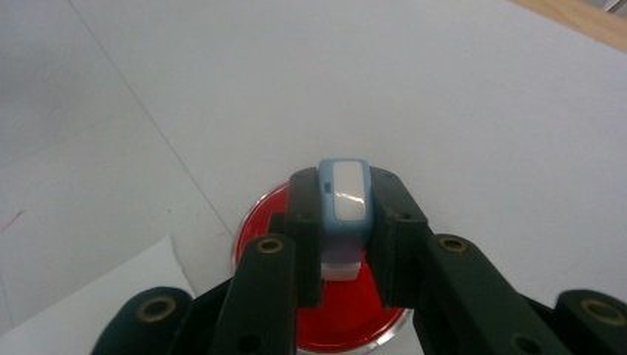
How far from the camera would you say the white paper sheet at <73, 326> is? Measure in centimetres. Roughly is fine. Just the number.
13
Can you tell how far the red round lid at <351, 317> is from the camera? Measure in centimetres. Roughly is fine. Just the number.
12
